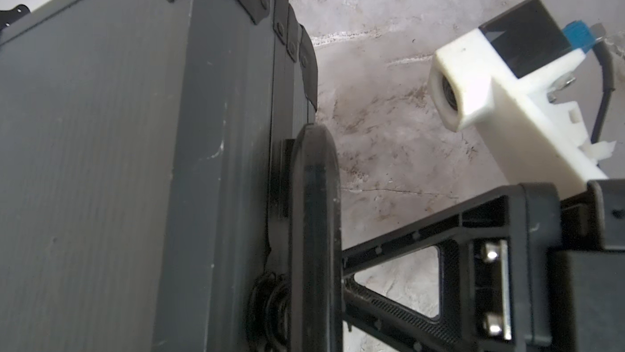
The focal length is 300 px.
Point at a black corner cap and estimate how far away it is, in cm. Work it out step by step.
Location: (526, 38)
Opposite edges: (508, 10), (544, 65)
Size in the image = √((544 - 508)² + (65 - 10)²) = 66 px
Actual size ≈ 2.7 cm
Depth = focal length · actual size / size in the image = 300 · 2.7 / 66 = 12.3 cm
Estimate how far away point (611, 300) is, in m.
0.077
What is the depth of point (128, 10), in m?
0.124
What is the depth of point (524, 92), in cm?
12.0
